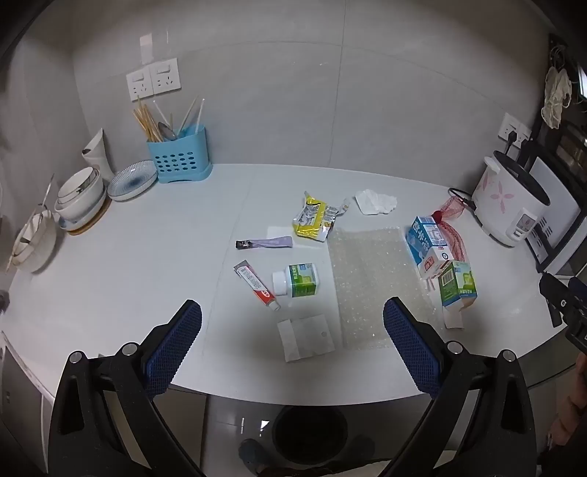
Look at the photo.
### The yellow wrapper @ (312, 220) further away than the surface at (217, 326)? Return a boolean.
true

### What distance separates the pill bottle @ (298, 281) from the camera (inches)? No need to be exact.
13 inches, roughly.

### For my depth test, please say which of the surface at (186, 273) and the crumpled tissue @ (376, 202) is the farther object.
The crumpled tissue @ (376, 202), it's more distant.

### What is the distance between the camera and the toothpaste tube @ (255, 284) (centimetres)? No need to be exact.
36 centimetres.

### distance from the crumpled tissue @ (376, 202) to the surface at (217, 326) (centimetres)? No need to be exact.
Roughly 42 centimetres.

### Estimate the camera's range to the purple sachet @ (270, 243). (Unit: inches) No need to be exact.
Roughly 16 inches from the viewpoint.

